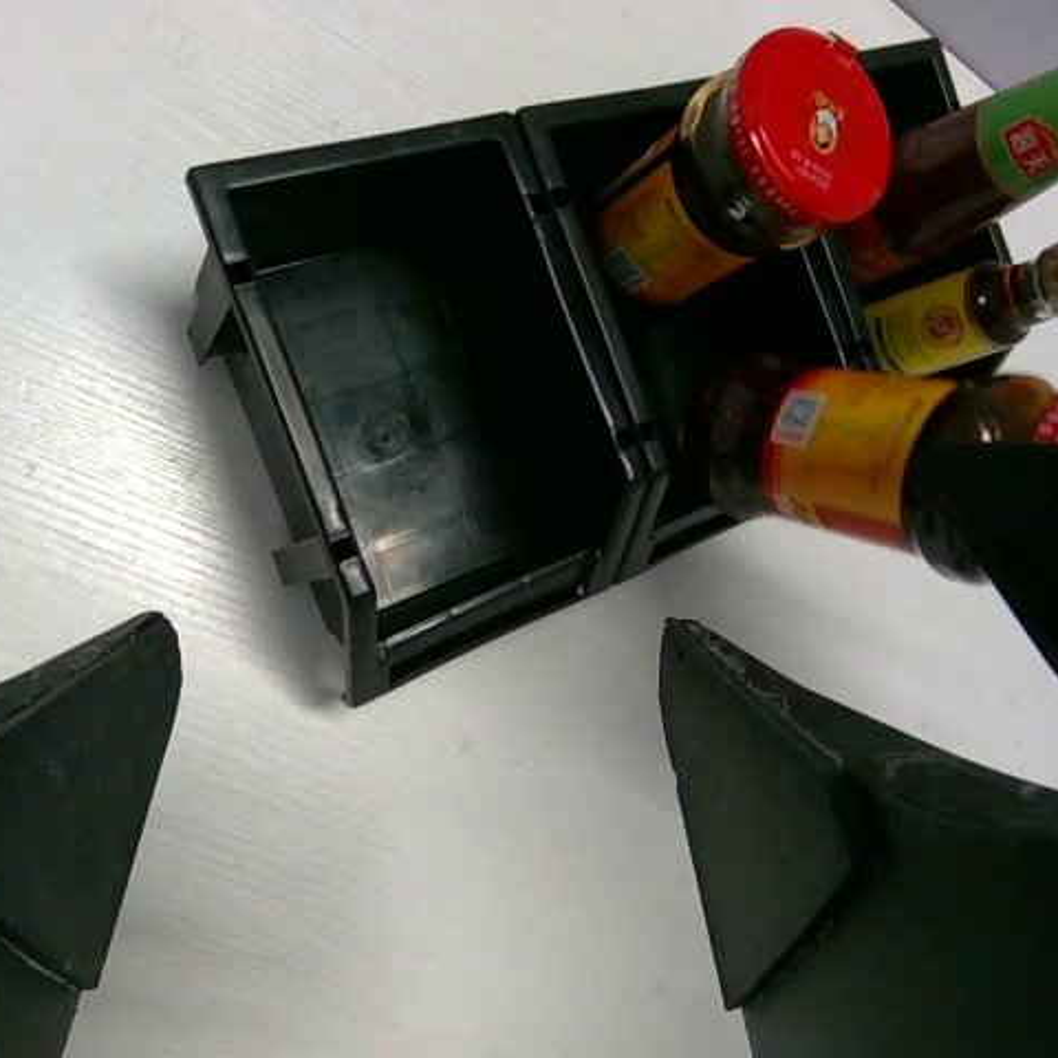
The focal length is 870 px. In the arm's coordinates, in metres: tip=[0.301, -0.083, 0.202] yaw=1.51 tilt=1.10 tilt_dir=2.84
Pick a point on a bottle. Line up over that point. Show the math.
Bottle: at (774, 159)
Where the gripper would land: (213, 656)
Error right in the image ~ 0.138 m
Error up in the image ~ 0.153 m
Image right, in the arm's axes = (cos(yaw), sin(yaw)) = (cos(1.51), sin(1.51)) = (0.061, 0.998)
Image up, in the arm's axes = (-sin(yaw), cos(yaw)) = (-0.998, 0.061)
Move = error right * image right + error up * image up = 0.138 * (0.061, 0.998) + 0.153 * (-0.998, 0.061) = (-0.144, 0.147) m
New position = tip + move = (0.301, -0.083) + (-0.144, 0.147) = (0.157, 0.064) m
Distance to move = sqrt((-0.144)**2 + 0.147**2) = 0.206 m
Lined up to begin with (within 0.02 m)? 0.206 >= 0.02, so no
